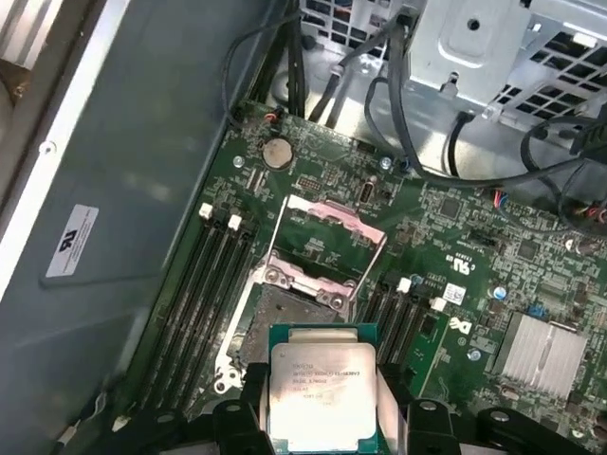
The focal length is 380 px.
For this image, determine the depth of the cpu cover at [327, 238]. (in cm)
About 25.5 cm
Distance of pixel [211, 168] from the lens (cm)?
About 26.3 cm
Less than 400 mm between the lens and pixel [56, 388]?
Yes
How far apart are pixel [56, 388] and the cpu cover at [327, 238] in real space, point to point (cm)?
About 17.1 cm
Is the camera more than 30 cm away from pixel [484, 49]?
No
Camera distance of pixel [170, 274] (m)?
About 0.256 m
